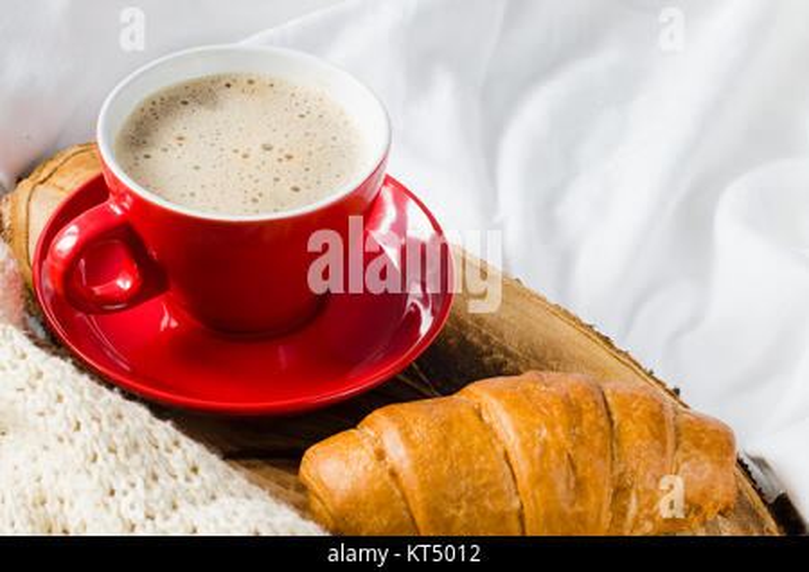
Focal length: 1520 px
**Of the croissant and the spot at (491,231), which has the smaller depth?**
the croissant

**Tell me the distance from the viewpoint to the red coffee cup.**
approximately 48.5 centimeters

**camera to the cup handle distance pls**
approximately 52.1 centimeters

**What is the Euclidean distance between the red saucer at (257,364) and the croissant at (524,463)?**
approximately 10.5 centimeters

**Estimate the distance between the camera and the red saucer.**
approximately 52.3 centimeters

